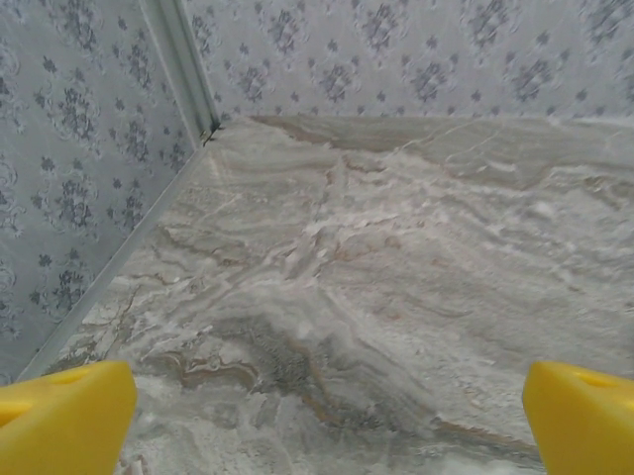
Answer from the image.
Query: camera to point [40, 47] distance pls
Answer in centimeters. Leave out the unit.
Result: 35.7
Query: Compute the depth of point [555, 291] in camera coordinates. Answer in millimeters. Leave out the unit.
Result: 280
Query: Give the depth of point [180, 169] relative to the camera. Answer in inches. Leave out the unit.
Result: 18.0
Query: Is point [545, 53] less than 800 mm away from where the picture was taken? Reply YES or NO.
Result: YES
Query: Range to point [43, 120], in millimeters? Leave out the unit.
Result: 366
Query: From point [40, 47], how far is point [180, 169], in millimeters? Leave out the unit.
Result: 170
